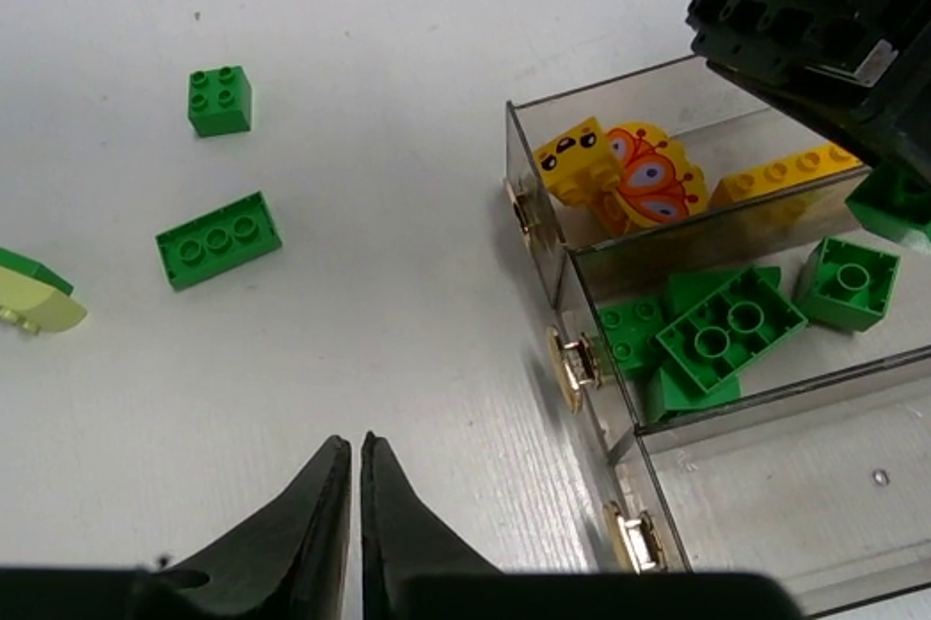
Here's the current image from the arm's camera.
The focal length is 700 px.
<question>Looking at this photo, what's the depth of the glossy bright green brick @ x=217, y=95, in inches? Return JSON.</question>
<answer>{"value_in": 15}</answer>
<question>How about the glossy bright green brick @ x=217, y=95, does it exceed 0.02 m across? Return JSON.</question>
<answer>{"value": true}</answer>
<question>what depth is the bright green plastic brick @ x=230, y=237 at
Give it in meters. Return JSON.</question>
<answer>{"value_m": 0.38}</answer>
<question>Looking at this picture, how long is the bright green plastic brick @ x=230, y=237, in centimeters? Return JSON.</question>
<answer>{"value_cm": 6}</answer>
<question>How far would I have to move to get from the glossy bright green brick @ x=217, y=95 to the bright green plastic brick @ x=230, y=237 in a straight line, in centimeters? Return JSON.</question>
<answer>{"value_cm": 9}</answer>
